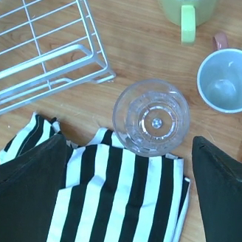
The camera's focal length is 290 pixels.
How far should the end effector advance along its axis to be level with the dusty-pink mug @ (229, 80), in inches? 7.4 in.
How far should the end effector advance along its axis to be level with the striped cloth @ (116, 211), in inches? 2.3 in.
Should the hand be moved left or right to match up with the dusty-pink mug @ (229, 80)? Looks like right.
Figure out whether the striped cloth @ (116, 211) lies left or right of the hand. That's left.
